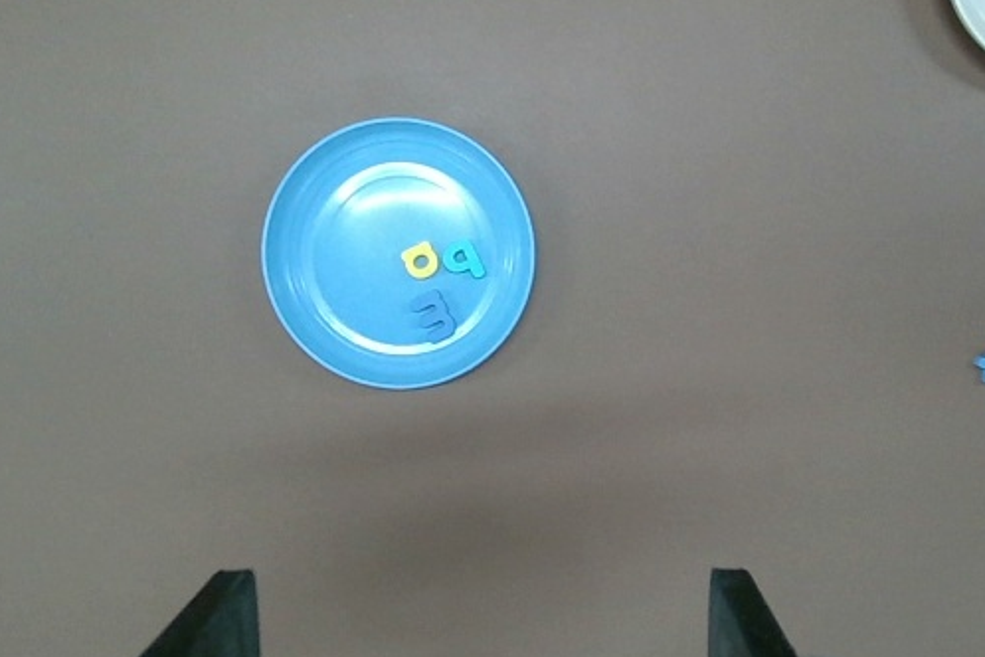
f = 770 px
[request] Measure the gap from the fingertips to the blue plate at pixel (x=398, y=254). Give it in cm. Number only.
[reply] 43.1
